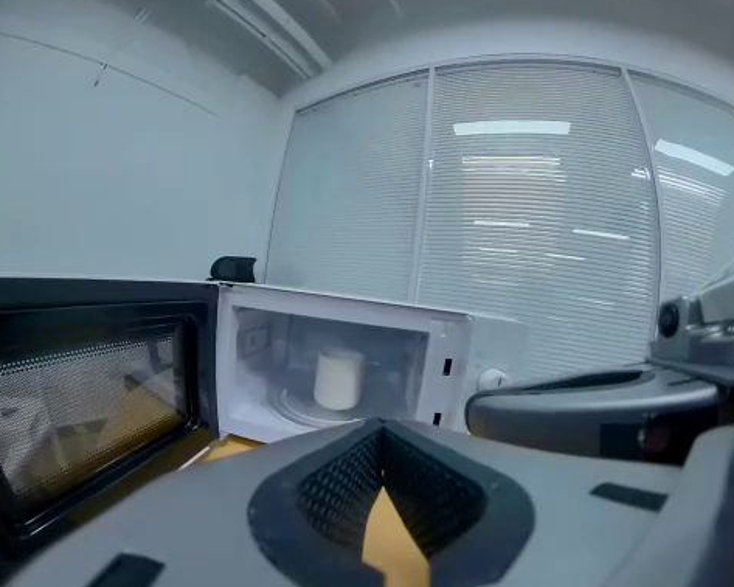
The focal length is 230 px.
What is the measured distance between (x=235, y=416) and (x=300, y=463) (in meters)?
0.355

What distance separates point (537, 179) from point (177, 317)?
130.6cm

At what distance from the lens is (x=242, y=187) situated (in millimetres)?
1675

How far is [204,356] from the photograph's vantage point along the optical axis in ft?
0.940

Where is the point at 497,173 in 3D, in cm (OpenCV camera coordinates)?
(61.2, -58.0, 95.4)

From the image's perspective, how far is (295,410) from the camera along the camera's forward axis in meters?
0.384

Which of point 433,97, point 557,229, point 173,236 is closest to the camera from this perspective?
point 557,229

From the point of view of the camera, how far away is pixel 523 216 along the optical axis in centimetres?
90.0

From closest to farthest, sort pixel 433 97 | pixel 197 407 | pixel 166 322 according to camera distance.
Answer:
pixel 166 322 → pixel 197 407 → pixel 433 97

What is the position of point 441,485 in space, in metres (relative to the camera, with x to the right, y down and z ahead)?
(0.025, 0.066, 0.064)

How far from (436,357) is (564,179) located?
1.122 m

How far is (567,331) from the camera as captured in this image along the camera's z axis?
79.4cm

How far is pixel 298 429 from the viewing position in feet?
1.094

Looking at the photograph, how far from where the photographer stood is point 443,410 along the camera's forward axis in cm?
29.9

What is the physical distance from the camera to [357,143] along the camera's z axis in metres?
1.366

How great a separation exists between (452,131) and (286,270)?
4.467ft

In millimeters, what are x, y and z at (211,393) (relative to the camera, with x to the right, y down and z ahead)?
(-232, 146, 299)

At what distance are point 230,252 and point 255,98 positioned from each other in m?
1.387

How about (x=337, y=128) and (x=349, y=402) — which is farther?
(x=337, y=128)

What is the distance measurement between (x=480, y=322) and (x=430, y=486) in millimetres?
237

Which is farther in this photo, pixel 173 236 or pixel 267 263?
pixel 267 263

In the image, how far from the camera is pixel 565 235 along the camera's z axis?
809 millimetres

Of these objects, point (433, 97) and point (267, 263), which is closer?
point (433, 97)
